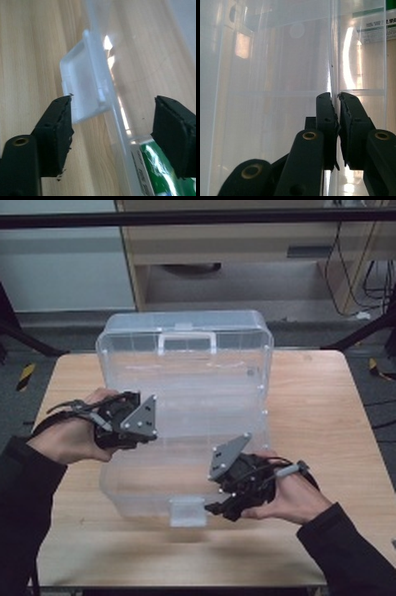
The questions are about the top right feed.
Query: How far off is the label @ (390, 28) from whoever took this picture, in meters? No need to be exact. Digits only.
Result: 0.22
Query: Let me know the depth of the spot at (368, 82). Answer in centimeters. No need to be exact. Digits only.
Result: 26
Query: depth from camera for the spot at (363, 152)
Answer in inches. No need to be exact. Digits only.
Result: 3
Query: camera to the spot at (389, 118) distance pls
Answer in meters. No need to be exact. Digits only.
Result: 0.25
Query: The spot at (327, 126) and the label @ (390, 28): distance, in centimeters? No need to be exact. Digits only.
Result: 20
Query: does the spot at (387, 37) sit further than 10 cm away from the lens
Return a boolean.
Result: True
